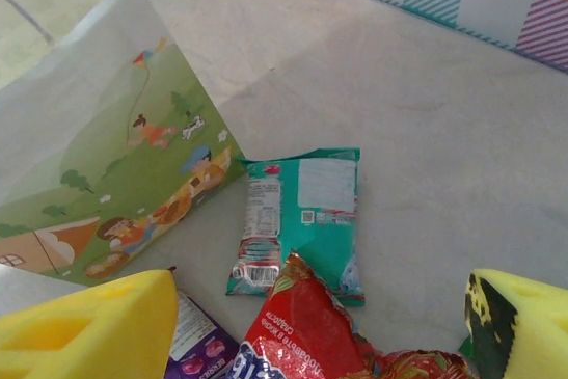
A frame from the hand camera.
Operator: Of the teal-white snack and the bag at (109,140), which would the gripper's fingertips have to travel farther to reach? Answer in JSON.
Robot: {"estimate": "teal-white snack"}
Operator: The purple packet is the target. Which way does the teal-white snack have to move in the image to reach it, right or left? Answer in JSON.
Robot: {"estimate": "left"}
Operator: Image-space vertical direction of the teal-white snack relative to the purple packet: up or down? Answer in JSON.
Robot: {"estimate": "up"}
